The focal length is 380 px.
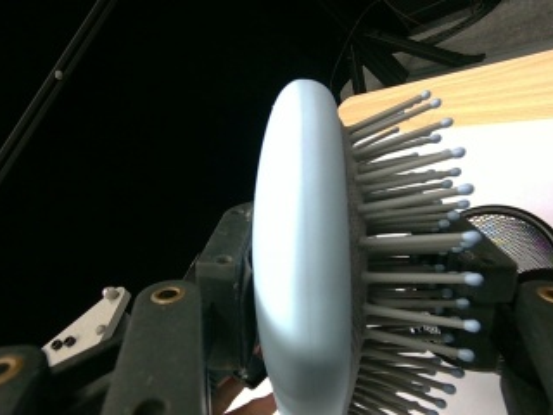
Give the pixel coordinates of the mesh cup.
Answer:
(533, 237)

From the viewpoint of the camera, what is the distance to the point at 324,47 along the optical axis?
1.457 meters

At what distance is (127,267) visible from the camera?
1.139 meters

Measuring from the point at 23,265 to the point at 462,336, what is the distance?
45.48 inches

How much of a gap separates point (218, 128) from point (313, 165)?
3.981 feet

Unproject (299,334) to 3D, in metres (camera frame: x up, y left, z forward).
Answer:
(-0.022, -0.004, 0.064)

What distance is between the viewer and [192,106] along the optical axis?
118.4cm

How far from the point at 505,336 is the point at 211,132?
47.75 inches

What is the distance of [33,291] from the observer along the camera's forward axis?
3.361 ft

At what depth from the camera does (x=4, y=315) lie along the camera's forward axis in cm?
100.0

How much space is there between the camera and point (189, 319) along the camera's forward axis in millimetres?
66

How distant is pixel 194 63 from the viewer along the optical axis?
1.171 meters

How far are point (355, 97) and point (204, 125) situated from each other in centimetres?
69.9

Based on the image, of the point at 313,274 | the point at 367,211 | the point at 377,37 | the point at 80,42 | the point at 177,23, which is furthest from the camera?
the point at 377,37

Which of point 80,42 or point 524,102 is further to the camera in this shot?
point 80,42

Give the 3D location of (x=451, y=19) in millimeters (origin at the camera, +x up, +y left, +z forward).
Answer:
(756, -707, 1452)

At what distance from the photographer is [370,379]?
0.281ft

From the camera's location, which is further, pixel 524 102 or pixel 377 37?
pixel 377 37
